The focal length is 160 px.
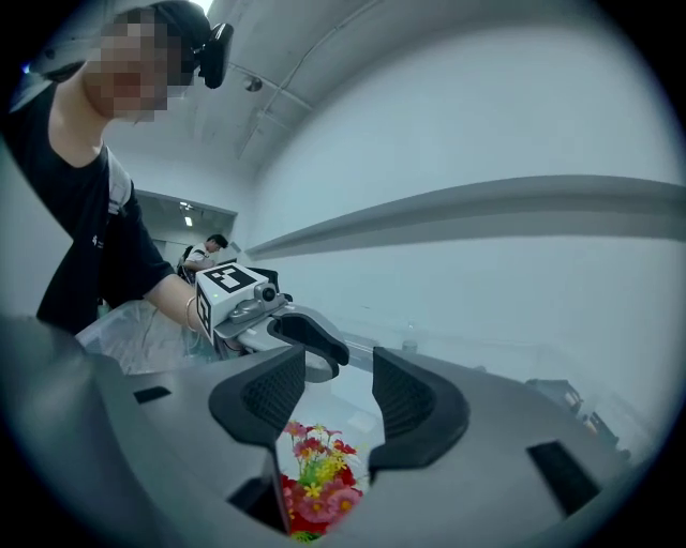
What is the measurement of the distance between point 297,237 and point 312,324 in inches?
52.14

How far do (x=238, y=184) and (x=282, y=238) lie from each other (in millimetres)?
1895

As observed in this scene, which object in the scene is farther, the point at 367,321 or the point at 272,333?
the point at 367,321

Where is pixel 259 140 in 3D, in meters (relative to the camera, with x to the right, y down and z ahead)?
(-1.201, -1.919, 1.910)

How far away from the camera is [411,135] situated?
613 mm

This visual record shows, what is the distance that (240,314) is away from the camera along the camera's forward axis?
0.540ft

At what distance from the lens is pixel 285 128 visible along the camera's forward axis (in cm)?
162.8

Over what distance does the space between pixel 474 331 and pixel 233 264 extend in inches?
30.70

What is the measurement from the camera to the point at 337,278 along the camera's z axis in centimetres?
107.9

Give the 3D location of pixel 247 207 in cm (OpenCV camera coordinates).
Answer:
(-159.8, -105.6, 247.1)

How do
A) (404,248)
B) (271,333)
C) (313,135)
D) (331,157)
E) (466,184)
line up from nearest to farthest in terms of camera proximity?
(271,333) → (466,184) → (404,248) → (331,157) → (313,135)

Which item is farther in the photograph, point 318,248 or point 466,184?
point 318,248

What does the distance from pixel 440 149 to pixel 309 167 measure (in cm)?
105.5

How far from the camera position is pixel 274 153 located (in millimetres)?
2064

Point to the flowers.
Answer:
(314, 482)

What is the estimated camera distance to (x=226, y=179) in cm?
222.8

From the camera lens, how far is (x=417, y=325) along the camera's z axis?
0.669 meters

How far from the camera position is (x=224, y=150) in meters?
2.107
